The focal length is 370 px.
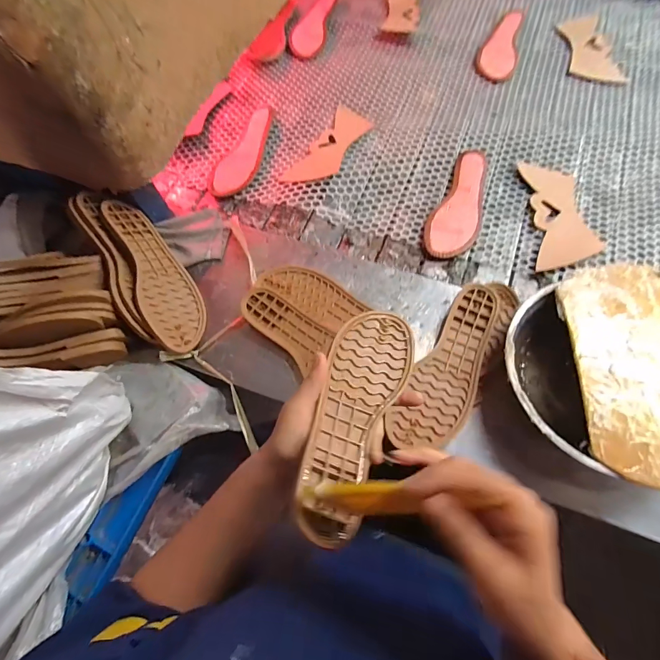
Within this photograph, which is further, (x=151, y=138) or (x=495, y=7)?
(x=495, y=7)

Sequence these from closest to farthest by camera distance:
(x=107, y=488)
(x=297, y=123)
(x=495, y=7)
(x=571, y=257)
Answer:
1. (x=107, y=488)
2. (x=571, y=257)
3. (x=297, y=123)
4. (x=495, y=7)

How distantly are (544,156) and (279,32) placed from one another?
2.016 feet

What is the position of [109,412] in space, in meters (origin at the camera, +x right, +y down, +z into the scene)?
(-0.232, 0.086, 0.385)

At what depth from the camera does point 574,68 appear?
0.713m

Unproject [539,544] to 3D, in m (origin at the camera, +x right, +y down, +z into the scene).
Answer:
(0.121, 0.125, 0.212)

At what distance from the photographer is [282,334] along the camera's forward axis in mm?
486

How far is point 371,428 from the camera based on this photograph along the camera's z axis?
0.334 meters

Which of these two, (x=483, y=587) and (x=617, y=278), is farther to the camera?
(x=617, y=278)

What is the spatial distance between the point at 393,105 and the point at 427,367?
1.802 ft

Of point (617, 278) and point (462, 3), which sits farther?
point (462, 3)

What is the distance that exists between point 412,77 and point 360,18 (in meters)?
0.223

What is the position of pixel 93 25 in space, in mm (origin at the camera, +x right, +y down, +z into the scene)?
(-236, -303, 365)

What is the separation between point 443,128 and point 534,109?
0.180 m

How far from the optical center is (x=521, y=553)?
0.683 feet

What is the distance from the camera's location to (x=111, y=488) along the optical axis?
1.360 feet

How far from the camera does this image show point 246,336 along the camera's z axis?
1.639 feet

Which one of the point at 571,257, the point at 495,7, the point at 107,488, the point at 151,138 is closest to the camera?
the point at 107,488

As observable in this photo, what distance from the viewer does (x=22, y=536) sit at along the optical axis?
1.083 feet

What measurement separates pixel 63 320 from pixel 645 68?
1.082 m

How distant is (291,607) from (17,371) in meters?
0.272

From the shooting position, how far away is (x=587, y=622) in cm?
105.5

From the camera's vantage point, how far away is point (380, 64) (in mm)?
762
